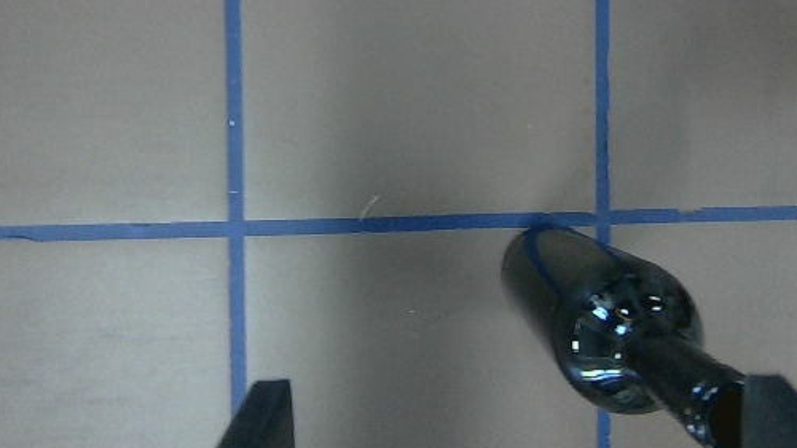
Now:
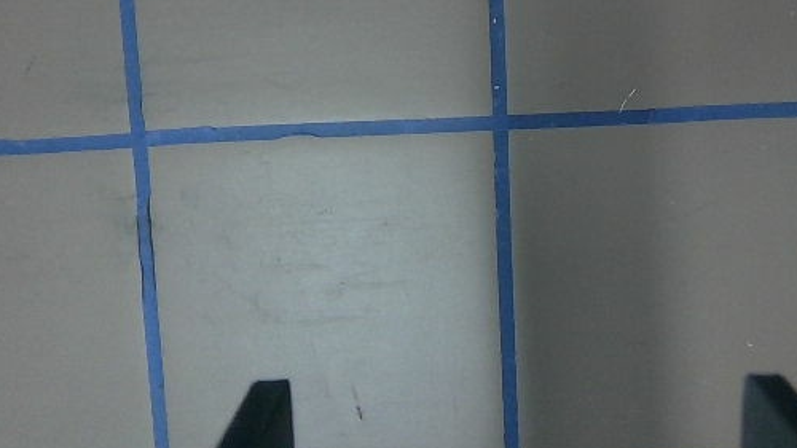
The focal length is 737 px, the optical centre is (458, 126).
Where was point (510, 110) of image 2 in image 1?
[247, 216]
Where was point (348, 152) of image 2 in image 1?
[67, 258]
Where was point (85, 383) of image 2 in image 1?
out of view
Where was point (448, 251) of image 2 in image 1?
[176, 364]
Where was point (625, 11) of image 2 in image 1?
[368, 119]
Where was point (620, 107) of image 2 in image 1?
[361, 215]
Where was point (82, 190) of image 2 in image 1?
out of view
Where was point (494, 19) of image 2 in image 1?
[232, 122]
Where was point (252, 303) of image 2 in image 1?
out of view
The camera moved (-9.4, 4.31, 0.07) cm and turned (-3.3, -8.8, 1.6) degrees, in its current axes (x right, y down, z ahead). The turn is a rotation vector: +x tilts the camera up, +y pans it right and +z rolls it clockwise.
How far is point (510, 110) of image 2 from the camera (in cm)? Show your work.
In image 1: (247, 216)
Lens distortion: small
With the camera's turn undone = (247, 216) rotated by (3.3, 8.8, -1.6) degrees = (368, 175)
Parallax in x = 368 − 510 = -142 px
Pixels from centre = 368 − 458 = -90 px
Depth = (focal length × move right − pixels from centre × move ahead) ÷ parallax = (737 × (-9.4) − (-90) × 0.07) ÷ (-142) = (-6927.8 − (-6.3)) ÷ (-142) = -6921.5 ÷ (-142) = 48.7 cm
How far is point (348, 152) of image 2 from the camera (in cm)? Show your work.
In image 1: (67, 258)
Lens distortion: small
With the camera's turn undone = (67, 258) rotated by (3.3, 8.8, -1.6) degrees = (208, 216)
Parallax in x = 208 − 348 = -140 px
Pixels from centre = 208 − 458 = -250 px
Depth = (focal length × move right − pixels from centre × move ahead) ÷ parallax = (737 × (-9.4) − (-250) × 0.07) ÷ (-140) = (-6927.8 − (-17.5)) ÷ (-140) = -6910.3 ÷ (-140) = 49.4 cm
